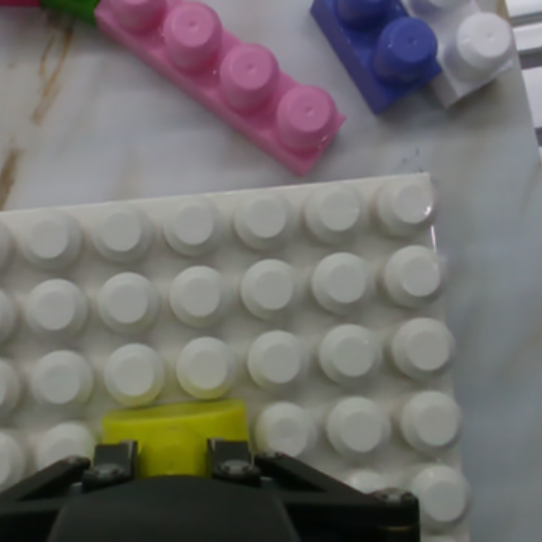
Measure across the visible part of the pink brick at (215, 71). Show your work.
Physical size ≈ 3.4 cm
Edges: (197, 98), (238, 40)
Apparent size = √((238 - 197)² + (98 - 40)²) = 71 px
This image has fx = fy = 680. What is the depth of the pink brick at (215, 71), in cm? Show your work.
Depth = focal length · physical size / apparent size = 680 · 3.4 / 71 = 32.6 cm
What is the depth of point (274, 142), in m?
0.321
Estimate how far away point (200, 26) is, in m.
0.303
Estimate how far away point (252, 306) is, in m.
0.291
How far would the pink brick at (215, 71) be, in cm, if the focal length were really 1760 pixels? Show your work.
Depth = focal length · physical size / apparent size = 1760 · 3.4 / 71 = 84.3 cm
